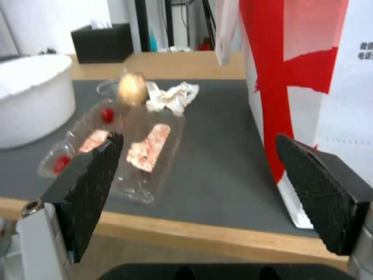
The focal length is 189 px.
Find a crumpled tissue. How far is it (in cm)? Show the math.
Position in the image: (170, 95)
Opposite edges: (149, 98), (194, 98)
Apparent size = 194 - 149 = 45 px
Actual size ≈ 11.3 cm
Distance from the camera = focal length · actual size / apparent size = 189 · 11.3 / 45 = 47.5 cm
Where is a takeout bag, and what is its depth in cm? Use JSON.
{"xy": [310, 78], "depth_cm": 18.2}
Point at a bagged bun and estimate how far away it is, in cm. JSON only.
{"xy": [132, 89], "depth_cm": 48.2}
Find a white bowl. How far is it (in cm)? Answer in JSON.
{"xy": [33, 98], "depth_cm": 37.7}
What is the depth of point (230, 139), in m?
0.370
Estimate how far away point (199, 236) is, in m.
0.241
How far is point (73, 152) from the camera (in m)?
0.360
